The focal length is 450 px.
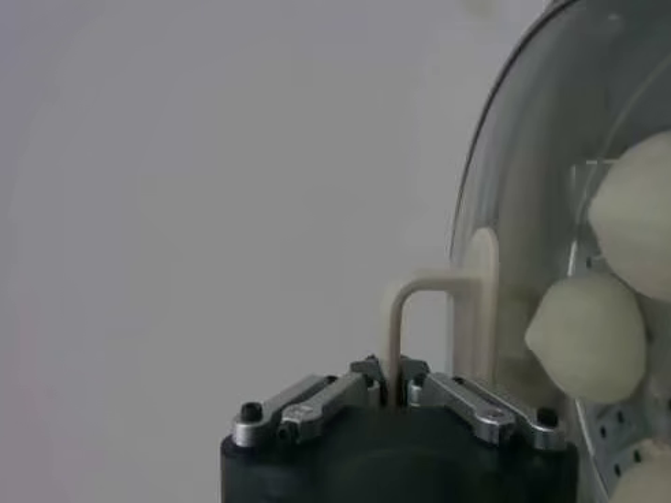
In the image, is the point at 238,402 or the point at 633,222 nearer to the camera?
the point at 633,222

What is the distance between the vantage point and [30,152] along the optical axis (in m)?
0.553

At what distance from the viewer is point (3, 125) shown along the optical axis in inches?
21.83

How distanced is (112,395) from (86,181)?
254mm

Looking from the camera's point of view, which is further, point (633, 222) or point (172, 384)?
point (172, 384)

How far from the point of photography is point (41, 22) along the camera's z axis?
54.9cm

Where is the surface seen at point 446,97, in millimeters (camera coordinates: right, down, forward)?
(125, -173, 498)

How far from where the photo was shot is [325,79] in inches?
20.21

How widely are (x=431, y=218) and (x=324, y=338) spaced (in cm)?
18.7

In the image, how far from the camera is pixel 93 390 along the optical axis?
54.7cm

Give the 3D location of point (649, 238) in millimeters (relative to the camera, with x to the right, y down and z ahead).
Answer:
(133, -6, 179)

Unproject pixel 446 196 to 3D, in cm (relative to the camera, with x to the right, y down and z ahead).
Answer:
(12.9, -6.4, 51.5)

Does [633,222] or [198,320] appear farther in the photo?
[198,320]

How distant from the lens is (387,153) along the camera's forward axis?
0.510 metres

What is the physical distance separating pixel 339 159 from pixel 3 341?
0.449m

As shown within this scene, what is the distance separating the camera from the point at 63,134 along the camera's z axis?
0.551 meters

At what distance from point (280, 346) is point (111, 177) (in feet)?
0.926

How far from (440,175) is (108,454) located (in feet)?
1.659

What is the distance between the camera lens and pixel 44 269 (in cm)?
55.4

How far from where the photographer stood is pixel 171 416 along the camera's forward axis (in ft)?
1.770

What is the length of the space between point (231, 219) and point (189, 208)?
5.2 cm
